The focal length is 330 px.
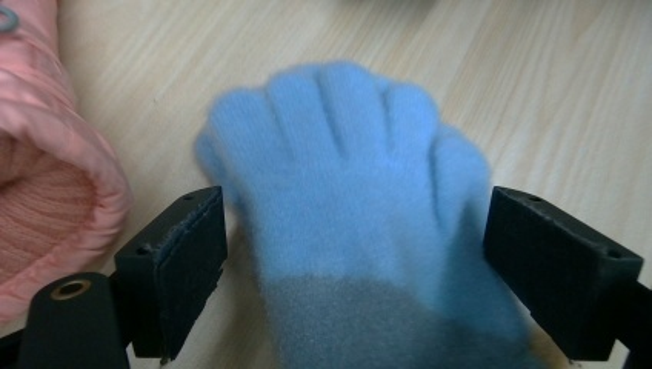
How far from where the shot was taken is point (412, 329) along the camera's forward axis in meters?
0.08

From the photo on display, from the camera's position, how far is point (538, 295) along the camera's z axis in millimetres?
76

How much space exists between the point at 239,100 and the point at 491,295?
0.09m

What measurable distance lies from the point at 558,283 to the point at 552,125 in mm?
83

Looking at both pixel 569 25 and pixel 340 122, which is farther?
pixel 569 25

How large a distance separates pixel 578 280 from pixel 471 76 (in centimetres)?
9.4

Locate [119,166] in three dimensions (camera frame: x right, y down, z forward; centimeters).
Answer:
(-5.0, -0.4, 8.0)

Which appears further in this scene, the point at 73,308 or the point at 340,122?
the point at 340,122

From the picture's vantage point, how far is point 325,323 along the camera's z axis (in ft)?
0.27

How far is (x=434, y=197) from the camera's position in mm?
98

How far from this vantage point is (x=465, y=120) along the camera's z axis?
0.13 m

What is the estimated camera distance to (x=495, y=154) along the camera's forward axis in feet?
0.41

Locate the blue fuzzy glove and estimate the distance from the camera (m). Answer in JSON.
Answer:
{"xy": [346, 208], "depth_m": 0.093}

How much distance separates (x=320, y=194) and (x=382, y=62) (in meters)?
0.07

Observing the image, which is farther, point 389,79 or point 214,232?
point 389,79

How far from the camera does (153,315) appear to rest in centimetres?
6.2

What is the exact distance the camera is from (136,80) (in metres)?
0.12

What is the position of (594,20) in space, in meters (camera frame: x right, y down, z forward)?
(0.120, -0.073, 0.148)
